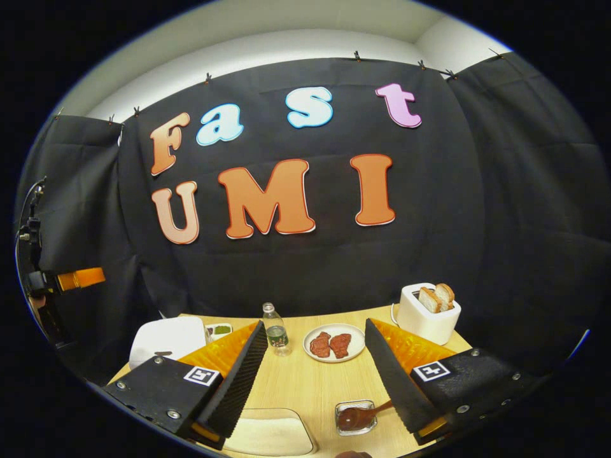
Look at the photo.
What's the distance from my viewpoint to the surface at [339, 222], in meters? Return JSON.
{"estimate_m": 0.761}
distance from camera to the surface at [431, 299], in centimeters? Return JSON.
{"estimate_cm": 43.4}
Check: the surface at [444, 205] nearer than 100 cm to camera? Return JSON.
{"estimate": true}
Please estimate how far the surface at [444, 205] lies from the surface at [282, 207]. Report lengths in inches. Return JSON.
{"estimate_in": 26.8}
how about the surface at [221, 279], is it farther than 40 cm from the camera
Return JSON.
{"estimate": true}
